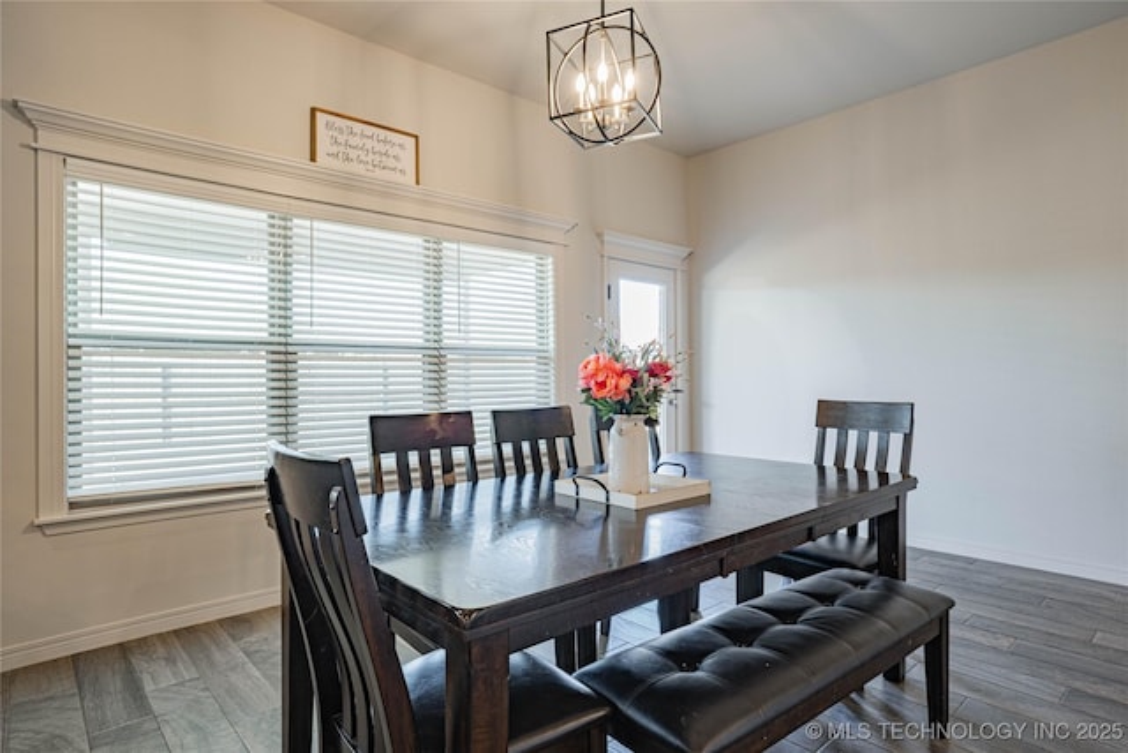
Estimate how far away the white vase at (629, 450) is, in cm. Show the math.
Edge pixels: (631, 415), (628, 494)
True size ~ 24.6 cm
Size in the image = sqrt((631 - 628)**2 + (494 - 415)**2) = 79 px
Focal length ~ 630 px
Distance = focal length * true size / size in the image = 630 * 24.6 / 79 = 196.2 cm
